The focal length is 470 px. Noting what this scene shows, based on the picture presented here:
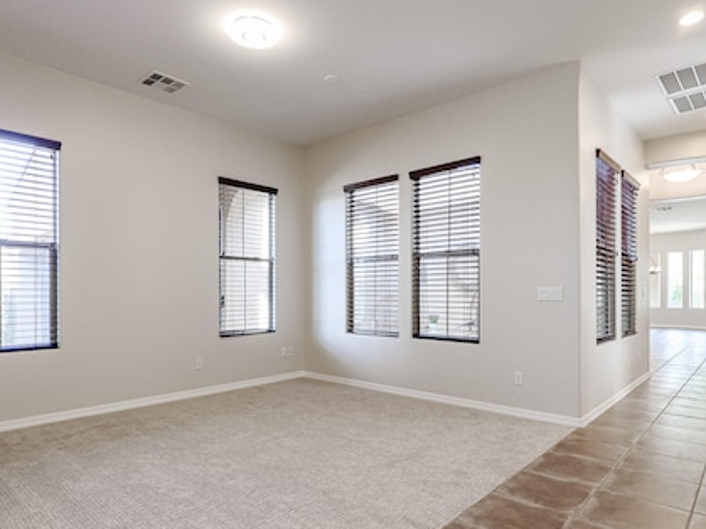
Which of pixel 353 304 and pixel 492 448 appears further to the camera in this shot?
pixel 353 304

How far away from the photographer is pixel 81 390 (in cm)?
423

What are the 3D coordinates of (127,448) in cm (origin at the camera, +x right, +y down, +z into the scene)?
(-165, 136, 336)

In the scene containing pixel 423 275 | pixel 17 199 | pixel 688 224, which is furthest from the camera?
pixel 688 224

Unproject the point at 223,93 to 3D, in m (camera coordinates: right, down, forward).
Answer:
(-1.27, -1.66, 4.76)

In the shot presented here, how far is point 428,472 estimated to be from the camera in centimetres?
288

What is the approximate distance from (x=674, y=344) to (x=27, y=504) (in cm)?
1127

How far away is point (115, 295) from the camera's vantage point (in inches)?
178

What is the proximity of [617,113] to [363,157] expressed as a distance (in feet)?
9.12

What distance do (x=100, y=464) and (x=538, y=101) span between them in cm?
451

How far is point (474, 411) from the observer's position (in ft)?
14.3

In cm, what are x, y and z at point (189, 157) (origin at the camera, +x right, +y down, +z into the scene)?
(-176, -113, 519)

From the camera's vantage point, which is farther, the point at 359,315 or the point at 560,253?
the point at 359,315

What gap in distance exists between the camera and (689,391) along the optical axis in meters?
5.13

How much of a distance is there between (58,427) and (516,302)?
4150mm

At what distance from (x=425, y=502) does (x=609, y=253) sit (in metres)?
3.58

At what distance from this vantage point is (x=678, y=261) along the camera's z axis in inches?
552

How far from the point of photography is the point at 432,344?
492 cm

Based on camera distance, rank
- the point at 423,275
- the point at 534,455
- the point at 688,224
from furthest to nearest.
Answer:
the point at 688,224 → the point at 423,275 → the point at 534,455

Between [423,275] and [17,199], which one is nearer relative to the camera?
[17,199]

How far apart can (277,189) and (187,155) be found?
1230mm

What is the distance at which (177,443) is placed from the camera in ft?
11.4

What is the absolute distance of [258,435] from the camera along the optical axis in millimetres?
3661
